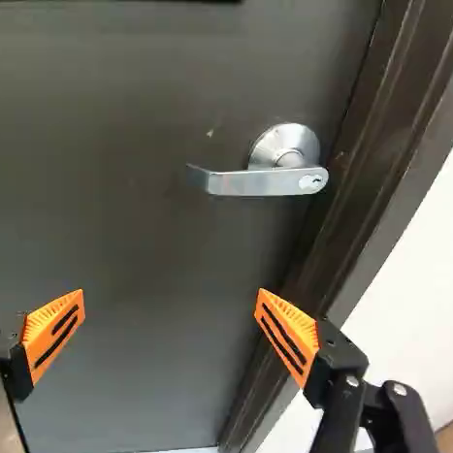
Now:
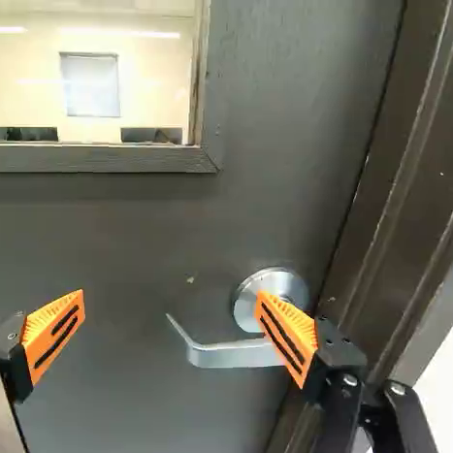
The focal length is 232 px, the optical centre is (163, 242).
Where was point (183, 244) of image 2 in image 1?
[205, 89]
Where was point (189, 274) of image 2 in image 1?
[208, 125]
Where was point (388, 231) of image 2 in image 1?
[400, 62]
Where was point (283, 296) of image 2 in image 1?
[296, 149]
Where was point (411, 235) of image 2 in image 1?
[420, 58]
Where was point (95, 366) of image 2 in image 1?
[120, 225]
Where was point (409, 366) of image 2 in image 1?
[407, 195]
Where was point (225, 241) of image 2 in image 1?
[245, 87]
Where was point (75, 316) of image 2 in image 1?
on the gripper
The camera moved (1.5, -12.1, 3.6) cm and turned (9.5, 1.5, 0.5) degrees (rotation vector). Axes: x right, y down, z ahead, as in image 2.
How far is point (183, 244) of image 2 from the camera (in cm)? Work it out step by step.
In image 1: (205, 89)
Lens distortion: small
With the camera's turn undone = (205, 89) rotated by (-9.5, -1.5, -0.5) degrees = (194, 139)
Parallax in y = 139 - 244 = -105 px
Pixels from centre = 139 - 242 = -103 px
Depth = (focal length * move down - pixels from centre * move ahead) / parallax = (232 * (-12.1) - (-103) * 3.6) / (-105) = (-2807.2 - (-370.8)) / (-105) = -2436.4 / (-105) = 23.2 cm
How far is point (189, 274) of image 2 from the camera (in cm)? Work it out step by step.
In image 1: (208, 125)
Lens distortion: small
With the camera's turn undone = (208, 125) rotated by (-9.5, -1.5, -0.5) degrees = (198, 170)
Parallax in y = 170 - 274 = -104 px
Pixels from centre = 170 - 242 = -72 px
Depth = (focal length * move down - pixels from centre * move ahead) / parallax = (232 * (-12.1) - (-72) * 3.6) / (-104) = (-2807.2 - (-259.2)) / (-104) = -2548 / (-104) = 24.5 cm
